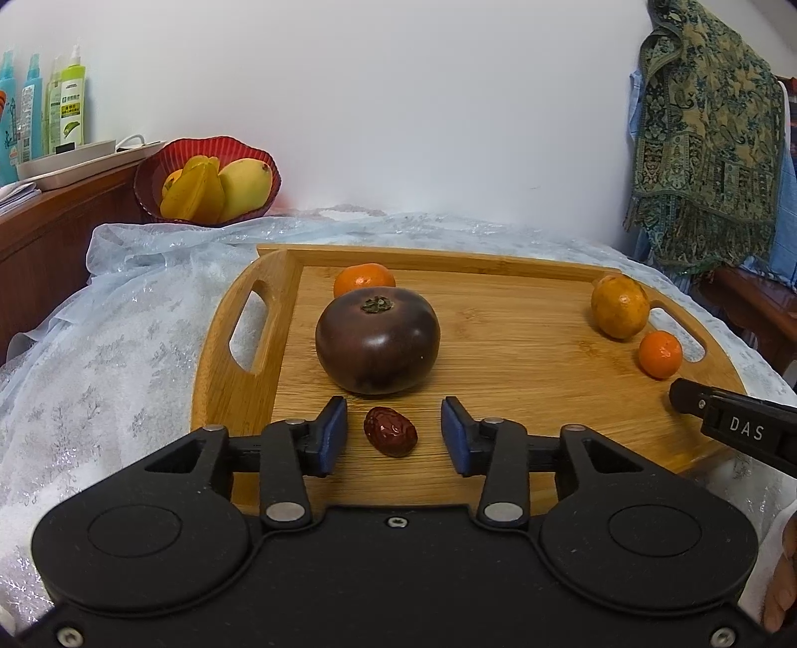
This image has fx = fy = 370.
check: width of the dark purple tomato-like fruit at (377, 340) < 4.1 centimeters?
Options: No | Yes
No
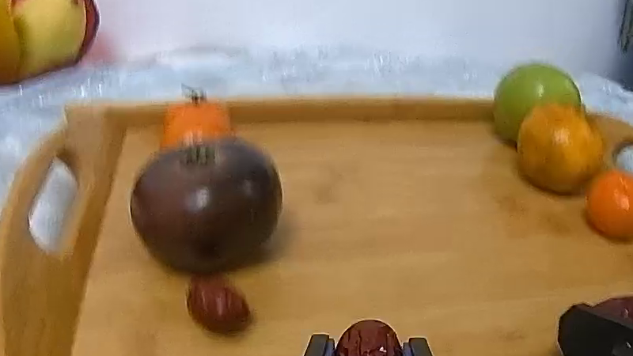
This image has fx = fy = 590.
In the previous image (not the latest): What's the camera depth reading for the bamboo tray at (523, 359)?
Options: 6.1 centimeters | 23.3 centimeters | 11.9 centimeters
23.3 centimeters
